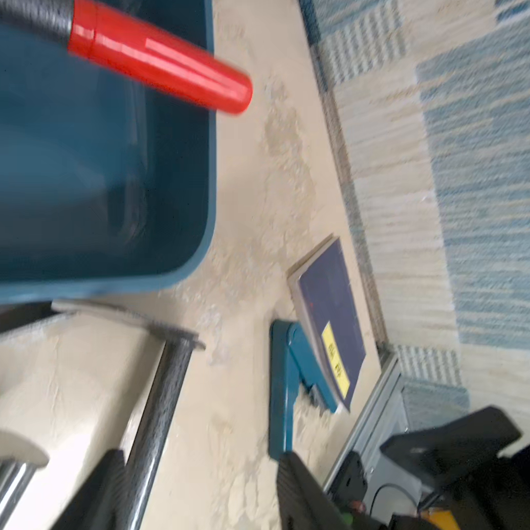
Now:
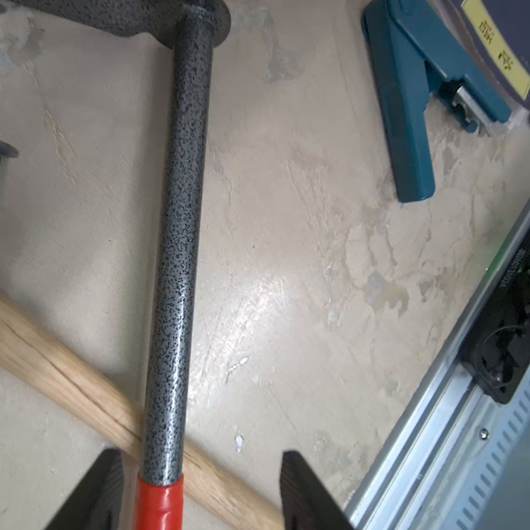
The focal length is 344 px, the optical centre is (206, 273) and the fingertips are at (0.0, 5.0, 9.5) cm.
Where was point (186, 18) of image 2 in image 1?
[179, 345]
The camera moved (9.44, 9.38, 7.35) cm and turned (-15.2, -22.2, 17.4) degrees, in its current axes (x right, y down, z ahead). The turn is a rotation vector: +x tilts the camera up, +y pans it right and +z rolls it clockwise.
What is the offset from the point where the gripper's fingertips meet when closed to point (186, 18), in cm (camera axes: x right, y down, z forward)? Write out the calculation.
In image 1: (179, 345)
Lens distortion: small, but non-square pixels can throw off triangulation
Estimated depth ~ 18.4 cm
Right of the camera ~ -1.0 cm
Down from the camera ~ -12.8 cm
From the fingertips = (right, down, depth) - fingertips = (-1.0, -12.8, 18.4) - (0.0, 5.0, 9.5) = (-1.0, -17.8, 8.9) cm
Would the fingertips close on that exact spot? no
